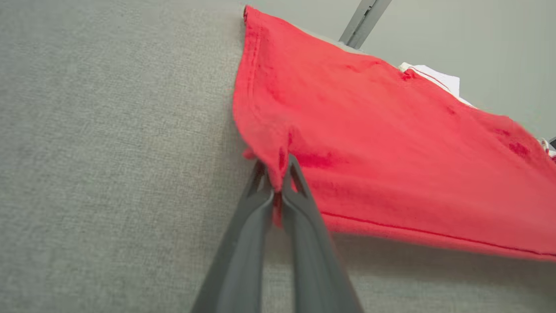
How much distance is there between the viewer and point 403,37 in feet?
2.453

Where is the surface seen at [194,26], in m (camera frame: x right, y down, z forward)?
(-0.090, -0.140, 0.251)

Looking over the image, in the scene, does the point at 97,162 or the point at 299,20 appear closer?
the point at 97,162

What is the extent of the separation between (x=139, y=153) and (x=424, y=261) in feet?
0.704

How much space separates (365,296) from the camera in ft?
0.509

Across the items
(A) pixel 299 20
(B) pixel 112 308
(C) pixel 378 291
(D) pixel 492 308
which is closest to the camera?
(B) pixel 112 308

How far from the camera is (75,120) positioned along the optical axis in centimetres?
14.5

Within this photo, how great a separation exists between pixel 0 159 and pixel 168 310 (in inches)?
4.77

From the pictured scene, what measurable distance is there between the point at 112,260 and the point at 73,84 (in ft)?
0.414

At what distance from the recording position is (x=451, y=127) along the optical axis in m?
0.298

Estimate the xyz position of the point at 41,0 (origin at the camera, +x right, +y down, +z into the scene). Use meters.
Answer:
(-0.218, -0.144, 0.199)

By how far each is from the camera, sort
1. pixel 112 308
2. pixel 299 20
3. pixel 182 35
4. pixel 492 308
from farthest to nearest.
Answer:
pixel 299 20 → pixel 182 35 → pixel 492 308 → pixel 112 308

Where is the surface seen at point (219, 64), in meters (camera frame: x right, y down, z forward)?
(-0.055, -0.087, 0.224)

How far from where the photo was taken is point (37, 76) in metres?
0.152

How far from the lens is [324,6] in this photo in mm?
678

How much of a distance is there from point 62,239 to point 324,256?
0.128 m

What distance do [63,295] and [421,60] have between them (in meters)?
0.979

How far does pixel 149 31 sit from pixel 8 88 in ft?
0.397

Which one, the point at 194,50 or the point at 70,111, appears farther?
the point at 194,50

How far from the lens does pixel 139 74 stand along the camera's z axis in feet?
0.603

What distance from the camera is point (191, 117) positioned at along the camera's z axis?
0.177 m

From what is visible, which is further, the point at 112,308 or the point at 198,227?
the point at 198,227

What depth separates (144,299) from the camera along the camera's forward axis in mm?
114
